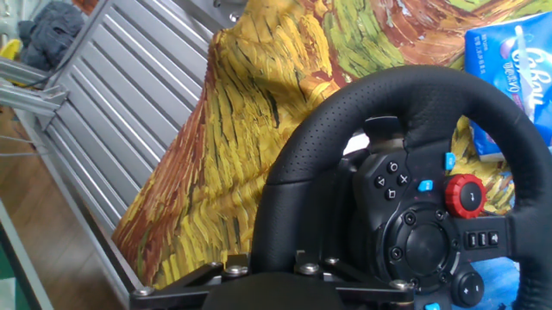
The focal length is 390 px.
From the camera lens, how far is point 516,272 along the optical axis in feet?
1.343

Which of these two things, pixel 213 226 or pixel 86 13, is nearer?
pixel 213 226

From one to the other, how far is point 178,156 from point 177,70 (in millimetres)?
156

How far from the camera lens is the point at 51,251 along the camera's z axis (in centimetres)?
208.4

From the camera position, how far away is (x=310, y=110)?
53.6 cm

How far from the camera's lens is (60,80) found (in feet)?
2.682

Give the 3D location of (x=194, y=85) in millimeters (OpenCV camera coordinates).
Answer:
(-144, -113, 668)

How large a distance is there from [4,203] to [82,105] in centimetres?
197.7

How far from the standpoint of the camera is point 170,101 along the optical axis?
2.248 feet

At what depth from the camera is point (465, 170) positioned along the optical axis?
0.448m

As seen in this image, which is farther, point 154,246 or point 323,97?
point 154,246

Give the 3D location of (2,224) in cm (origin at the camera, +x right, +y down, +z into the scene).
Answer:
(-77.3, 20.4, 109.2)

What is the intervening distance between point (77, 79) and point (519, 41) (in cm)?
76.8

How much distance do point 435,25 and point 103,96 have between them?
1.979ft

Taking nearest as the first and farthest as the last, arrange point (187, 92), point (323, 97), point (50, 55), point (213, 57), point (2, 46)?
point (323, 97) → point (213, 57) → point (187, 92) → point (50, 55) → point (2, 46)

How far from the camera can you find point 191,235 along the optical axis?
60.4cm

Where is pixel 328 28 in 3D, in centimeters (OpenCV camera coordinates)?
(7.1, -17.6, 56.0)

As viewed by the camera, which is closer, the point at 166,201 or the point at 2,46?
the point at 166,201

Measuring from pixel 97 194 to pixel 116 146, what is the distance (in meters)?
0.096

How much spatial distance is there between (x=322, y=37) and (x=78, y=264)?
1.942m

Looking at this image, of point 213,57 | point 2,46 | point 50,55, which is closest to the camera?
point 213,57

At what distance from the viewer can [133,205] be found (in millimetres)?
672

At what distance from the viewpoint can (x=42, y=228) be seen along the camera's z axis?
2.141 m
